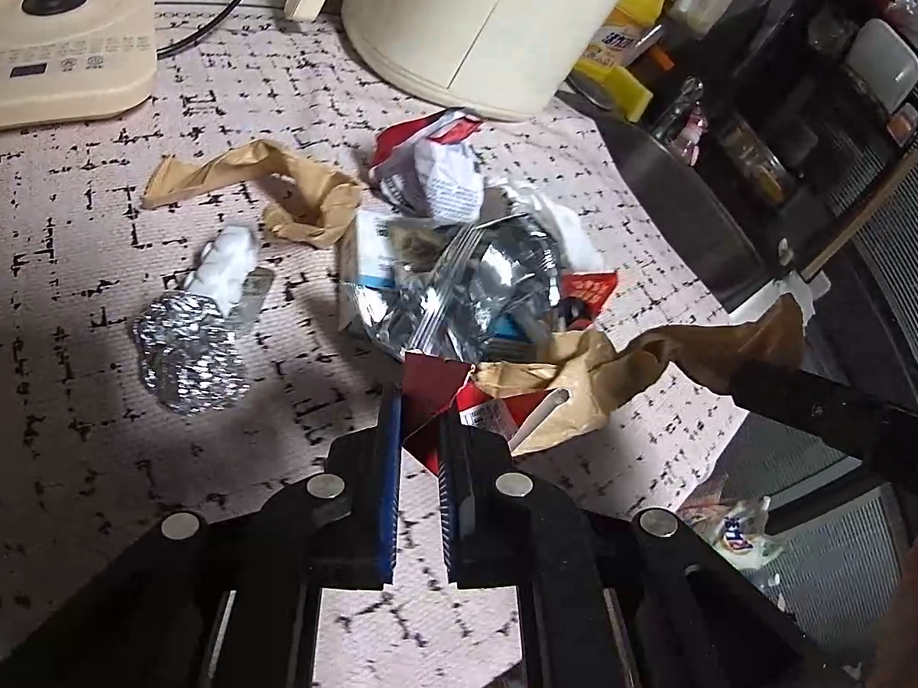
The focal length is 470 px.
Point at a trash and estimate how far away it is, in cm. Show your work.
Location: (424, 169)
Edge pixels: (372, 166), (477, 166)
Size in the image = 477 - 372 = 105 px
Real size ≈ 6.2 cm
Distance = focal length * real size / size in the image = 470 * 6.2 / 105 = 27.8 cm
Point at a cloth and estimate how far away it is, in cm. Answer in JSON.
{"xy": [21, 393], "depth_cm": 13.2}
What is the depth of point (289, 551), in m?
0.064
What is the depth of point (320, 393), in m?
0.193
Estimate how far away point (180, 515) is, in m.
0.069
